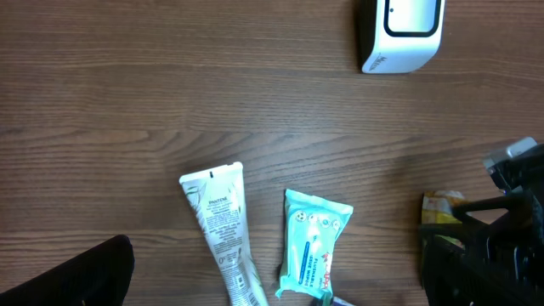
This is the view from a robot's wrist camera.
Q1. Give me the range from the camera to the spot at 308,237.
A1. The picture puts the spot at 308,237 at a depth of 33.2 centimeters.

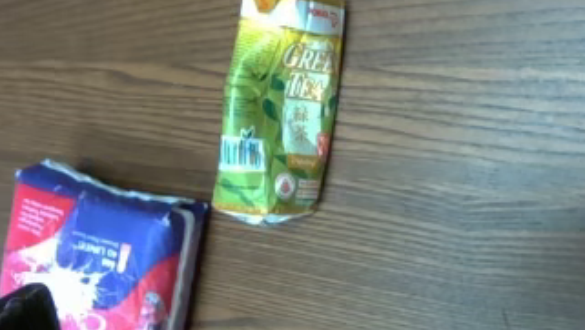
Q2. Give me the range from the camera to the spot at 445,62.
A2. The picture puts the spot at 445,62 at a depth of 33.6 centimeters.

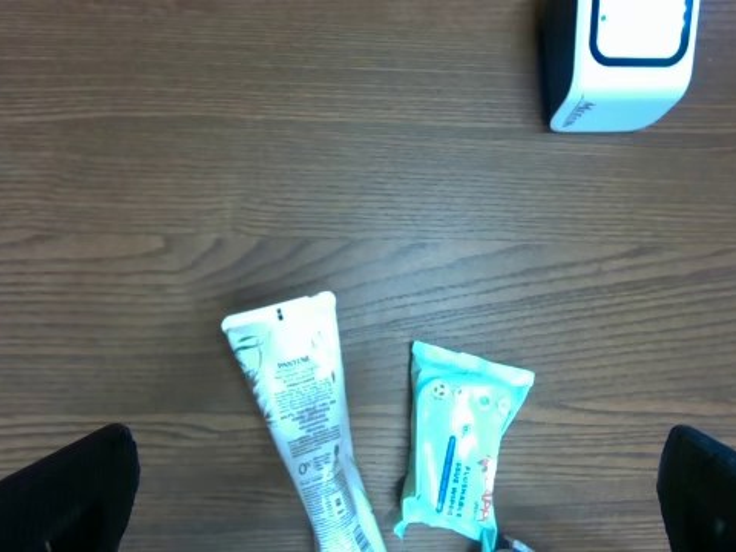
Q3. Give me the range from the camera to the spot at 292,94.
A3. The picture puts the spot at 292,94 at a depth of 37.7 centimeters.

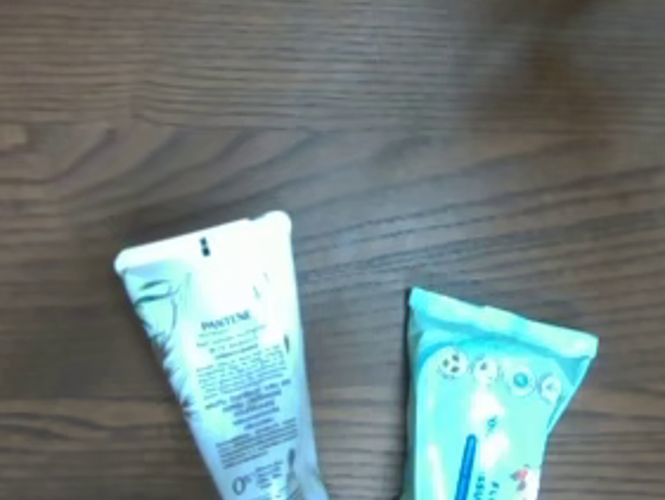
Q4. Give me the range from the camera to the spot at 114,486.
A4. The picture puts the spot at 114,486 at a depth of 35.5 centimeters.

